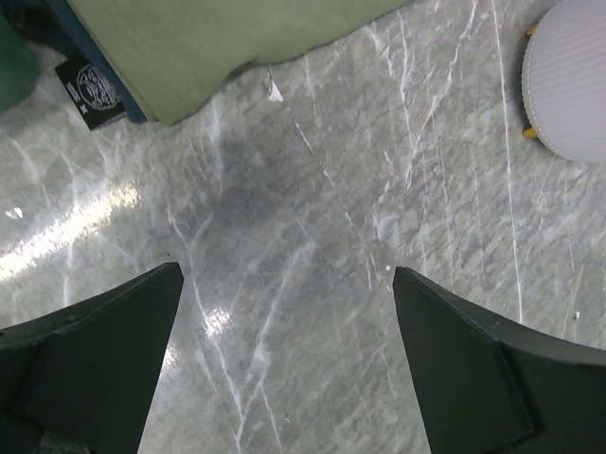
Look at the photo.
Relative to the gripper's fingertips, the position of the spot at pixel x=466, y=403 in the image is lower.
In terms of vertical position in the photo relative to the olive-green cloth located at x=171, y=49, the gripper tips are further down.
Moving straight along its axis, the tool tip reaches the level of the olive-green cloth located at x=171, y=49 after 0.139m.
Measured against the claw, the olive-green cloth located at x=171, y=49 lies left.
